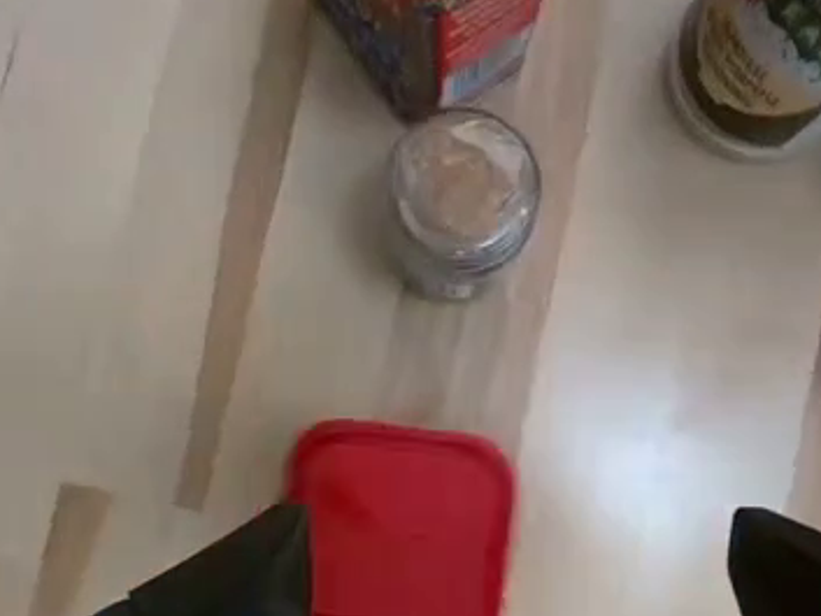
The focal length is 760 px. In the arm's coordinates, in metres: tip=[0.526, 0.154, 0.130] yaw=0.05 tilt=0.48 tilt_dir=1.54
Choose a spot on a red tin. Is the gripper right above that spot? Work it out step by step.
Red tin: pixel (396, 582)
Going straight down, the gripper lands at: (497, 522)
Error right in the picture ≈ -0.021 m
Error up in the picture ≈ -0.012 m
Picture right, in the arm's axes = (cos(yaw), sin(yaw)) = (cos(0.05), sin(0.05)) = (0.999, 0.050)
Picture up, in the arm's axes = (-sin(yaw), cos(yaw)) = (-0.050, 0.999)
Move = error right × picture right + error up × picture up = -0.021 × (0.999, 0.050) + (-0.012) × (-0.050, 0.999) = (-0.020, -0.013) m
New position = tip + move = (0.526, 0.154) + (-0.020, -0.013) = (0.506, 0.141) m
Length of the move = √((-0.020)² + (-0.013)²) = 0.024 m
Lined up (within 0.02 m)? 0.024 ≥ 0.02, so no
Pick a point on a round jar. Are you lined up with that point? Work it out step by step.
Round jar: pixel (796, 52)
Going straight down, the gripper lands at: (497, 522)
Error right in the picture ≈ 0.077 m
Error up in the picture ≈ 0.115 m
Picture right, in the arm's axes = (cos(yaw), sin(yaw)) = (cos(0.05), sin(0.05)) = (0.999, 0.050)
Picture up, in the arm's axes = (-sin(yaw), cos(yaw)) = (-0.050, 0.999)
Move = error right × picture right + error up × picture up = 0.077 × (0.999, 0.050) + 0.115 × (-0.050, 0.999) = (0.071, 0.119) m
New position = tip + move = (0.526, 0.154) + (0.071, 0.119) = (0.597, 0.273) m
Length of the move = √(0.071² + 0.119²) = 0.139 m
Lined up (within 0.02 m)? 0.139 ≥ 0.02, so no
